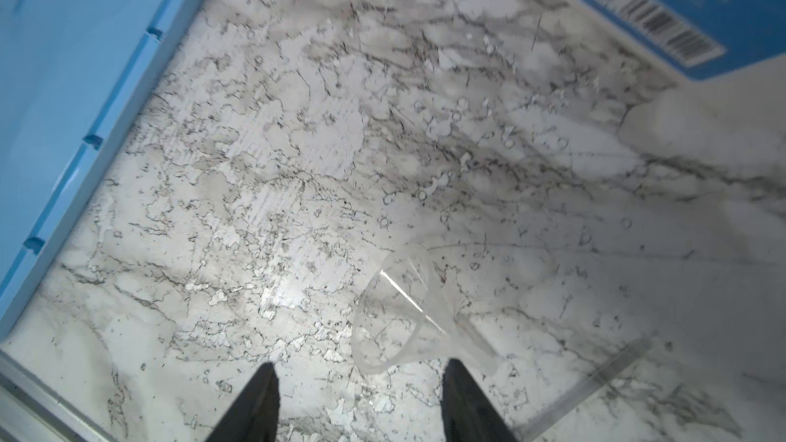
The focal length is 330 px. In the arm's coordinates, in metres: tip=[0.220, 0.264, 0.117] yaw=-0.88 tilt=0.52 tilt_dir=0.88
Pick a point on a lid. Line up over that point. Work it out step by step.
Lid: pixel (23, 115)
Spot straight below the gripper: (371, 293)
Error right in the image: about -0.225 m
Error up in the image: about 0.106 m
Image right, in the arm's axes = (cos(yaw), sin(yaw)) = (cos(-0.88), sin(-0.88)) = (0.637, -0.771)
Image up, in the arm's axes = (-sin(yaw), cos(yaw)) = (0.771, 0.637)
Move = error right * image right + error up * image up = -0.225 * (0.637, -0.771) + 0.106 * (0.771, 0.637) = (-0.062, 0.241) m
New position = tip + move = (0.220, 0.264) + (-0.062, 0.241) = (0.158, 0.505) m
Distance to move = sqrt((-0.062)^2 + 0.241^2) = 0.249 m
Lined up already (within 0.02 m)? 0.249 >= 0.02, so no
